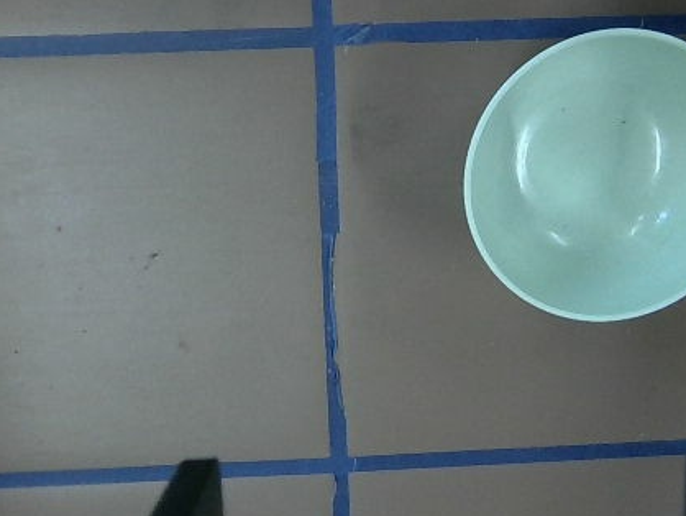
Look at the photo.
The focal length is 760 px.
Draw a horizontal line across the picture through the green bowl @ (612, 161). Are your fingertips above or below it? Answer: below
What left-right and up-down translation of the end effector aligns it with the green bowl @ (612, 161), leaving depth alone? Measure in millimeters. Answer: right 103mm and up 48mm
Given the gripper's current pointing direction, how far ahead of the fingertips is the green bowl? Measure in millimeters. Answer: roughly 246mm
